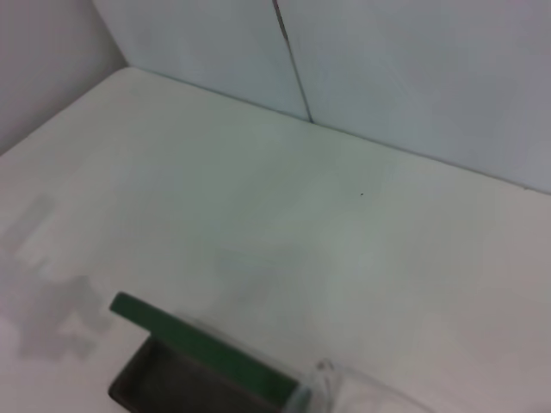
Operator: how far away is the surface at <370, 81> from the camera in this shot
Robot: Its depth is about 49.3 centimeters.
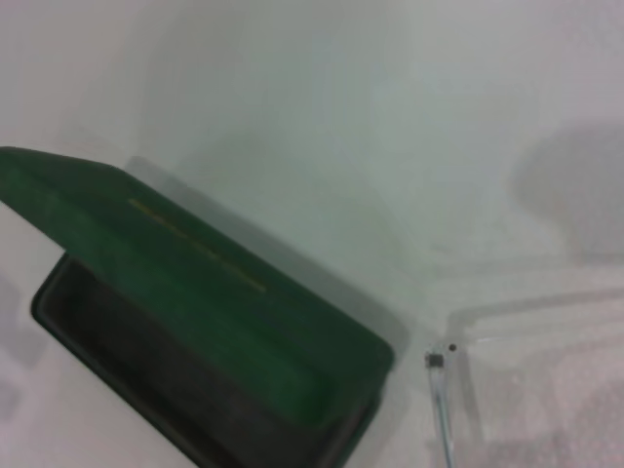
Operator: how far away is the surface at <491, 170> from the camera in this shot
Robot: Its depth is about 24.6 centimeters.
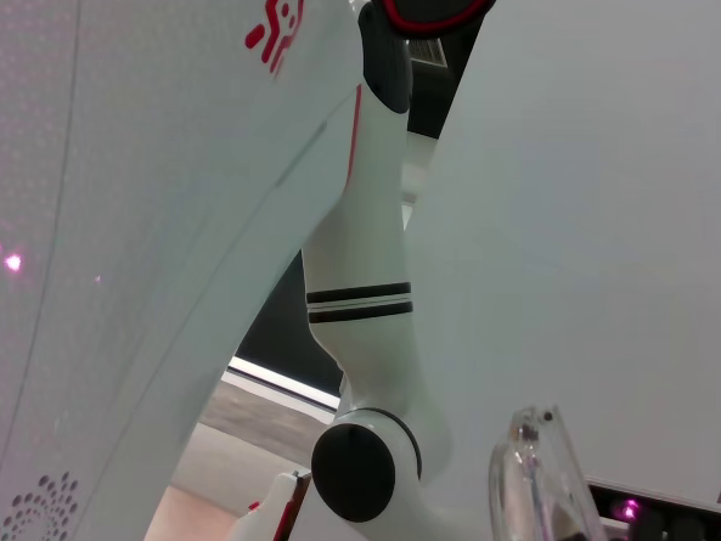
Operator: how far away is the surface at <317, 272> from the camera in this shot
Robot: Its depth is about 44.3 centimeters.
